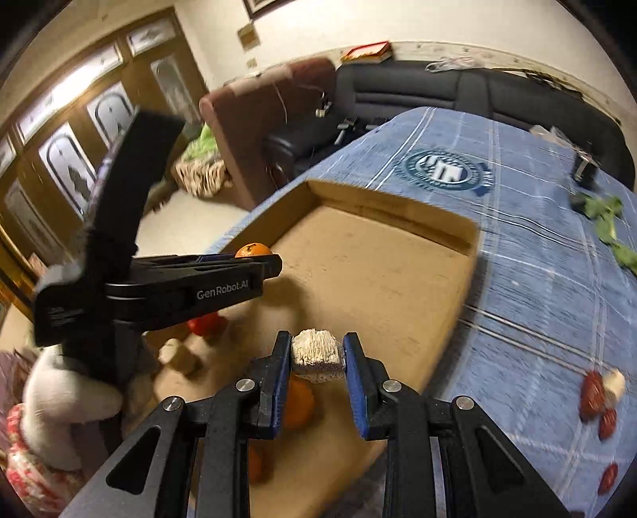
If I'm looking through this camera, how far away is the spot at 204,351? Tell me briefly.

Close to 0.204 m.

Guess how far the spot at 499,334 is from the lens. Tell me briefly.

The spot at 499,334 sits about 0.151 m away.

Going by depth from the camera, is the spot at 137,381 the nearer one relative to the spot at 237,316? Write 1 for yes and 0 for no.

1

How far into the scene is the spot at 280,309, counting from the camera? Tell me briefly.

Roughly 0.214 m from the viewpoint.

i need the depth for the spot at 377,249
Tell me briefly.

0.232 m or so.

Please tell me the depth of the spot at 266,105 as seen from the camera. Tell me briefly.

Roughly 1.185 m.

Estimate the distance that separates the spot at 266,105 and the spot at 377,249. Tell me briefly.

I get 1.412 m.

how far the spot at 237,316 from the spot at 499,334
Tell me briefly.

Estimated: 0.231 m.

